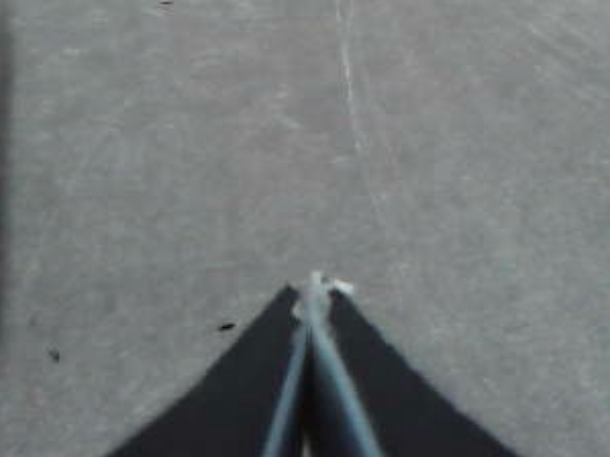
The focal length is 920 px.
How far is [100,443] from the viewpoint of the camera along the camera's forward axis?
270mm

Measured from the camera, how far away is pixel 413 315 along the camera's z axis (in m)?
0.31

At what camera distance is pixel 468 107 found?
0.42 m

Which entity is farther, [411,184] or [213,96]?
[213,96]

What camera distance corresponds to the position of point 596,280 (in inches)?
12.96

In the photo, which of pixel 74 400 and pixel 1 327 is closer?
pixel 74 400

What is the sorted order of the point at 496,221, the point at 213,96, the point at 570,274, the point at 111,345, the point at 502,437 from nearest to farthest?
the point at 502,437 < the point at 111,345 < the point at 570,274 < the point at 496,221 < the point at 213,96

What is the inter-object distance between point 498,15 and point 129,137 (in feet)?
0.73

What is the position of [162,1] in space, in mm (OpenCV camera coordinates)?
(-78, -124, 493)

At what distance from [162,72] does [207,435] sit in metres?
0.36

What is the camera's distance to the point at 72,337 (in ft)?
0.98

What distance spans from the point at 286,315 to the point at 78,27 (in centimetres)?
38.4

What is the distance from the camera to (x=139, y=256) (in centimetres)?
33.1

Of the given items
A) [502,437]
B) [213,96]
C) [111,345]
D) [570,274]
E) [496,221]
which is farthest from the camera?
[213,96]

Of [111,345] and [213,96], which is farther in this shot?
[213,96]

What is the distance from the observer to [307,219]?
1.151 ft

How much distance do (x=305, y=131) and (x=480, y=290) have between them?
4.55 inches

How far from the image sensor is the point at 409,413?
94 millimetres

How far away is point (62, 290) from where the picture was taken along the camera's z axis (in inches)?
12.46

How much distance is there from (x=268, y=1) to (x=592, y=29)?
0.579 ft

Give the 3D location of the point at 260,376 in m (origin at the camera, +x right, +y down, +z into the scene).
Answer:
(-0.005, 0.016, 0.100)

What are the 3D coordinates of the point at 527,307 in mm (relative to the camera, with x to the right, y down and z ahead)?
(76, 27, 318)

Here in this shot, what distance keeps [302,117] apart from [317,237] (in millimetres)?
83
